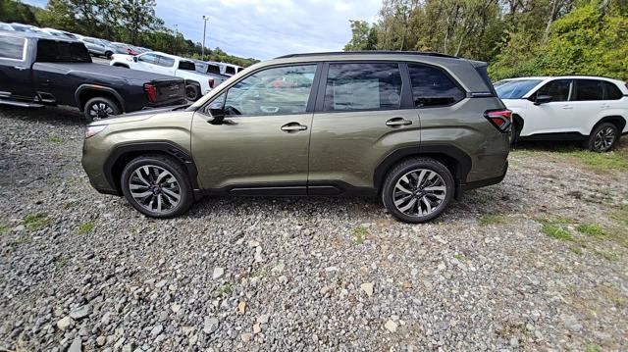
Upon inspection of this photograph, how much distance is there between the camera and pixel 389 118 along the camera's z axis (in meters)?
2.89

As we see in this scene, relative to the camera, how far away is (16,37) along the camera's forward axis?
5.93 meters

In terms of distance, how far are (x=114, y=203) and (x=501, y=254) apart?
4.26 m

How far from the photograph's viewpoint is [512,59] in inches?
636

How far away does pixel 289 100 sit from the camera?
2.94 metres

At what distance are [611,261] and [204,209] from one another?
13.6ft

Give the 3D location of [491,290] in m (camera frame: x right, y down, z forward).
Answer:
(1.43, 0.93, 2.36)

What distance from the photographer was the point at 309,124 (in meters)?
2.87

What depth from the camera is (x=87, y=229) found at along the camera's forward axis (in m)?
2.98

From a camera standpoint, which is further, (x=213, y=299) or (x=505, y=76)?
(x=505, y=76)

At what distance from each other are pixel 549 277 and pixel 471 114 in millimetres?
1612

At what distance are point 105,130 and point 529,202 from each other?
5.14 metres

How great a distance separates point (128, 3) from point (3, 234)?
50.2 meters

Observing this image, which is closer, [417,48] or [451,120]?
[451,120]

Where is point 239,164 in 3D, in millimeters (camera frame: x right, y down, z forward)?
(-754, -120, 2971)

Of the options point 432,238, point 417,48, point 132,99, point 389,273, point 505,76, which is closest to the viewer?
point 389,273

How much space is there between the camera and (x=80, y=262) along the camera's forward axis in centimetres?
253

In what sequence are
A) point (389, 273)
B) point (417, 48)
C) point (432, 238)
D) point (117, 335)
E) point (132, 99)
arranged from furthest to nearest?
point (417, 48)
point (132, 99)
point (432, 238)
point (389, 273)
point (117, 335)

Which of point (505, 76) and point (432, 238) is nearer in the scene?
point (432, 238)

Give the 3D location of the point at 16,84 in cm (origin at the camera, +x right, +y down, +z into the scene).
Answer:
(-594, -182, 582)

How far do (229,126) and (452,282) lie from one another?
8.08 feet

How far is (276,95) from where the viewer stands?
294cm

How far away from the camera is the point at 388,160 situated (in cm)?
297
